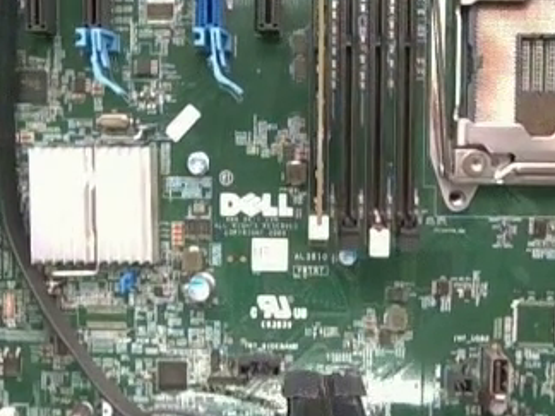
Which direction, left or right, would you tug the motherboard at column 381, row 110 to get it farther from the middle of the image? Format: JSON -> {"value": "right"}
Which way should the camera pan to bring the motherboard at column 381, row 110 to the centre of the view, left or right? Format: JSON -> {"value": "right"}
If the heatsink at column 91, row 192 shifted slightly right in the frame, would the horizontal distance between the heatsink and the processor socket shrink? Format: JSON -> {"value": "yes"}
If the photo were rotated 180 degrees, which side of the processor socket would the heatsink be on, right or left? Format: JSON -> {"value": "right"}
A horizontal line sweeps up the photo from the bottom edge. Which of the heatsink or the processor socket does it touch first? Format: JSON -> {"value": "the heatsink"}
